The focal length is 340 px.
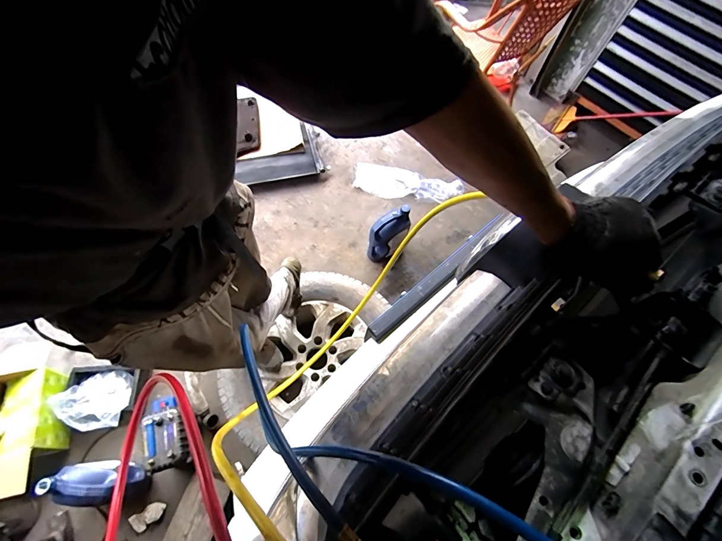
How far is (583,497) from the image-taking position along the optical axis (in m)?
0.308

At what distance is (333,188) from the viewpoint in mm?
1664

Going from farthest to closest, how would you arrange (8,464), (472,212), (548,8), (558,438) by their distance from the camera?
(472,212) → (548,8) → (8,464) → (558,438)

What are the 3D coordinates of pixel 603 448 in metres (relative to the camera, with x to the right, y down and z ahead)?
(0.227, 0.167, 0.322)

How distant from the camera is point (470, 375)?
0.343 m

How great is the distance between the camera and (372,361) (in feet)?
3.921

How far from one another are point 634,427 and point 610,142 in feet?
6.256

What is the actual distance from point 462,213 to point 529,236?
1.365 metres

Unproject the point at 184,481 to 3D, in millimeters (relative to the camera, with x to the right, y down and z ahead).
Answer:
(-606, 724, 1181)

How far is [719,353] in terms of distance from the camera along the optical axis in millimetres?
362

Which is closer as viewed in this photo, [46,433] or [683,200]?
[683,200]

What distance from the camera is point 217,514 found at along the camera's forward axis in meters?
0.281

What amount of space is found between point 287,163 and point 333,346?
92.5 cm

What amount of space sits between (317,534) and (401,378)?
0.162 metres

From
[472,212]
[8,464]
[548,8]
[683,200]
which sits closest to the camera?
[683,200]

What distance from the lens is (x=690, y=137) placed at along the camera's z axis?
48.4 centimetres

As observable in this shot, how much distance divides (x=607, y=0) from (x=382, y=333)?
6.088 ft

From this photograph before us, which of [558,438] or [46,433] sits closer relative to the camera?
[558,438]

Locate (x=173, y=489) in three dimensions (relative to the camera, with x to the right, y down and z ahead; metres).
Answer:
(-0.633, 0.739, 1.160)

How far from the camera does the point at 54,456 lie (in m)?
1.075

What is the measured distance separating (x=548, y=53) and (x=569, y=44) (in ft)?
0.394

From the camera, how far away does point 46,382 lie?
1.095m

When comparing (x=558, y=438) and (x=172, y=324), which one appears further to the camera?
(x=172, y=324)
